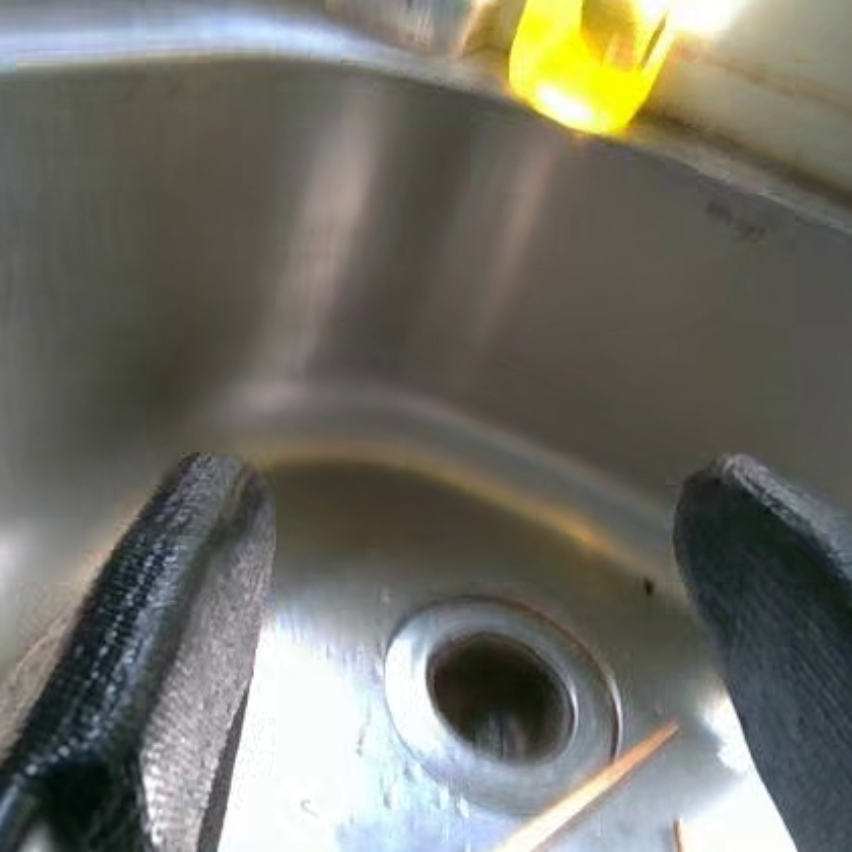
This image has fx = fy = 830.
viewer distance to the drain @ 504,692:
36 centimeters.
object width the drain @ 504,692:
10 centimeters.
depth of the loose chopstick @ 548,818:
32 centimeters.
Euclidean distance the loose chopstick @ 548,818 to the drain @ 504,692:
6 centimeters.
